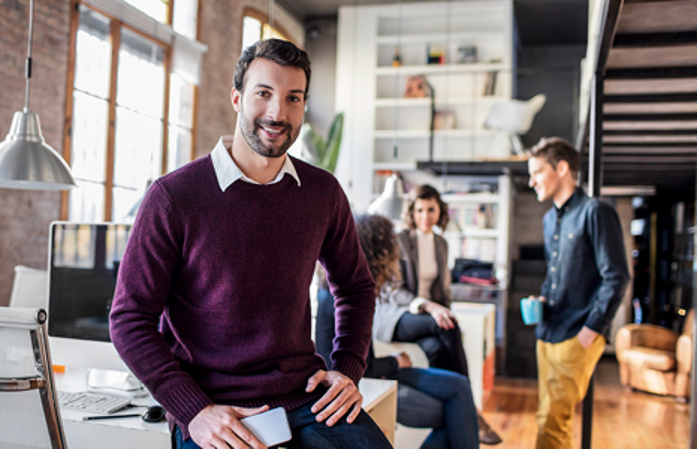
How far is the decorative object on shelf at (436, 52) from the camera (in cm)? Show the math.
Edge pixels: (436, 43), (436, 64)
Actual span ≈ 27.6 cm
Apparent span = 64 - 43 = 21 px
Focal length ≈ 620 px
Depth = focal length * actual span / apparent span = 620 * 27.6 / 21 = 814.9 cm
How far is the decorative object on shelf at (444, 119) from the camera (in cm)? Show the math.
Edge pixels: (433, 120), (455, 120)
Actual span ≈ 28.8 cm
Apparent span = 455 - 433 = 22 px
Depth = focal length * actual span / apparent span = 620 * 28.8 / 22 = 811.6 cm
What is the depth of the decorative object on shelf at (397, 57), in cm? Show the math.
Edge pixels: (396, 46), (397, 67)
Actual span ≈ 27.7 cm
Apparent span = sqrt((397 - 396)^2 + (67 - 46)^2) = 21 px
Depth = focal length * actual span / apparent span = 620 * 27.7 / 21 = 817.8 cm
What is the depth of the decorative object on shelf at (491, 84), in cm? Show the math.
Edge pixels: (491, 70), (488, 95)
Actual span ≈ 32.3 cm
Apparent span = sqrt((491 - 488)^2 + (95 - 70)^2) = 25 px
Depth = focal length * actual span / apparent span = 620 * 32.3 / 25 = 801.0 cm
